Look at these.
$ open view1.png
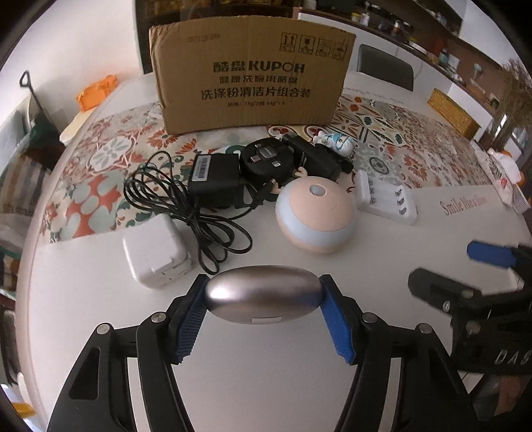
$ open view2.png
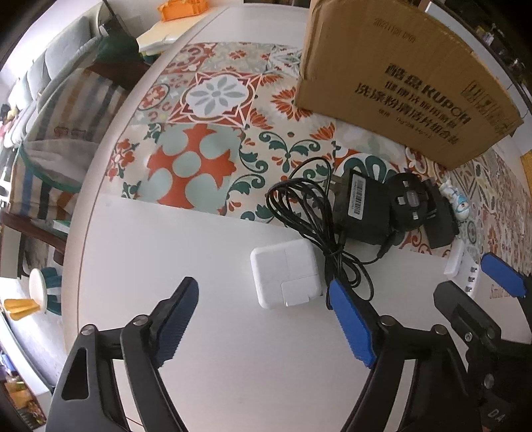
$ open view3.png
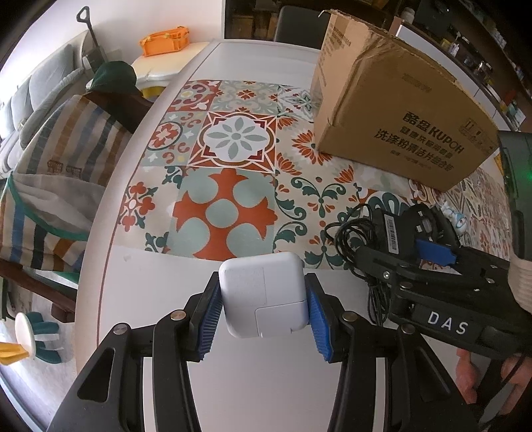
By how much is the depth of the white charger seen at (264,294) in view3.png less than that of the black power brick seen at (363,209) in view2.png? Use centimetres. 4.0cm
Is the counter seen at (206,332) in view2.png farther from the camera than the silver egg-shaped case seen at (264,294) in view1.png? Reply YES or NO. YES
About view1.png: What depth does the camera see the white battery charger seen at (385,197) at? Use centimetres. 20.0cm
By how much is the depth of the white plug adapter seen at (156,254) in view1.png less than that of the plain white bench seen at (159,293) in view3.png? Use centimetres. 2.1cm
